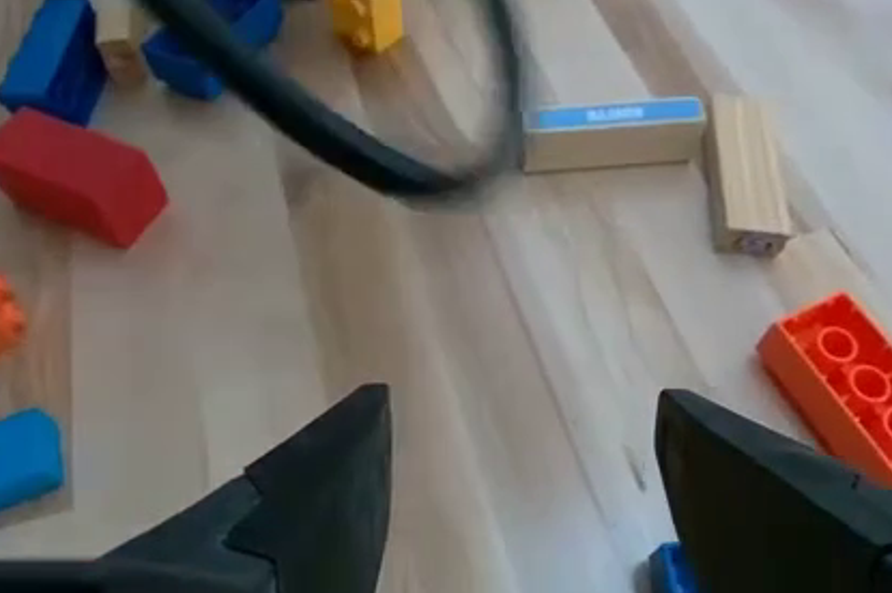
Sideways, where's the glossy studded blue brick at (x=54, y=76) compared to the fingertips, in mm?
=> 183 millimetres left.
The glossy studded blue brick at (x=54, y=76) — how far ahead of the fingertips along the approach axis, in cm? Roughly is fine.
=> Around 20 centimetres.
